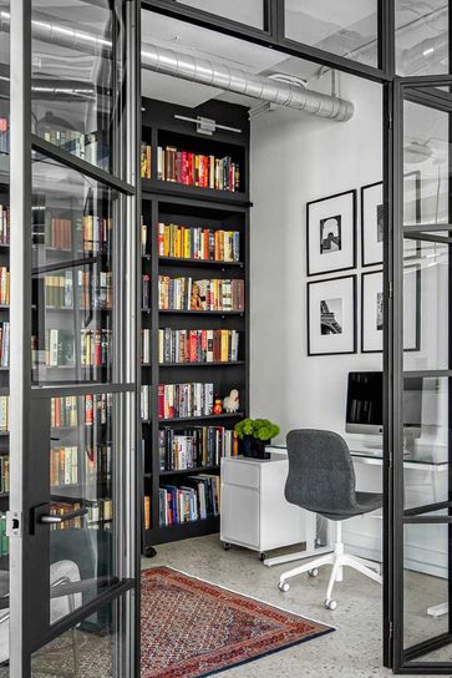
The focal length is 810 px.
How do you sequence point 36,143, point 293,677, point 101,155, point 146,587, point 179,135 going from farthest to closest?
1. point 179,135
2. point 146,587
3. point 293,677
4. point 101,155
5. point 36,143

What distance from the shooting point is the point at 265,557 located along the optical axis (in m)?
5.14

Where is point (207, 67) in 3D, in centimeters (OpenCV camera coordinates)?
(-11, -155, 452)

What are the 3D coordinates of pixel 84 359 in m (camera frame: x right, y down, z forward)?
(-0.39, 0.05, 2.22)

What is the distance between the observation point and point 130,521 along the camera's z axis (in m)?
2.52

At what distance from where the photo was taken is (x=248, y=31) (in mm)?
2771

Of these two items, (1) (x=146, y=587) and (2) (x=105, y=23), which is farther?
(1) (x=146, y=587)

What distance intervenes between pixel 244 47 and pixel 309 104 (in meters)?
0.66

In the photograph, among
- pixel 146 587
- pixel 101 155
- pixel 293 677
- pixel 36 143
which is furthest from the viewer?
pixel 146 587

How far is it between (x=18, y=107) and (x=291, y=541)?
155 inches

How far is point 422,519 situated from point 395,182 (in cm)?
142

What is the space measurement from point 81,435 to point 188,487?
367 centimetres

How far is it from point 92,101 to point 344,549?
3.39 m

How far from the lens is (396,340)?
11.4ft

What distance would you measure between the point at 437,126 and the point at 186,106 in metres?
2.52

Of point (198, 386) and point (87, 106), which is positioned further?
point (198, 386)

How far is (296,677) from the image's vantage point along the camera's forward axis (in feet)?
11.2

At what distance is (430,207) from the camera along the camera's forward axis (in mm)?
3540

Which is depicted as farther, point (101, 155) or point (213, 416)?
point (213, 416)

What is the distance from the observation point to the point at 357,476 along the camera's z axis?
517cm

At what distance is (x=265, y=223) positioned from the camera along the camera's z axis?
6022 millimetres

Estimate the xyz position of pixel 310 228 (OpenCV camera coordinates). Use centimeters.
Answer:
(59, -79, 571)

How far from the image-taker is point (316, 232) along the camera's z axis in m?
5.66
